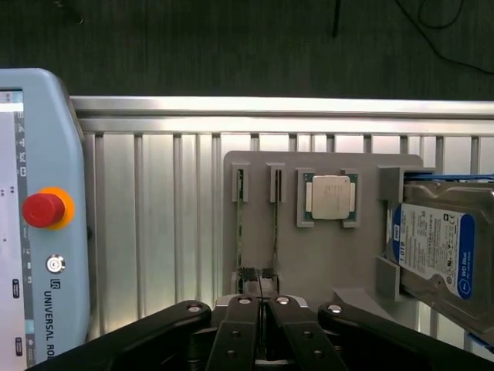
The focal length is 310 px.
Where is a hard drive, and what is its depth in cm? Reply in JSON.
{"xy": [441, 241], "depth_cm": 22.9}
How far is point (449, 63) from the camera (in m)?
1.189
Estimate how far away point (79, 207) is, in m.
0.270
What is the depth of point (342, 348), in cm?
9.9
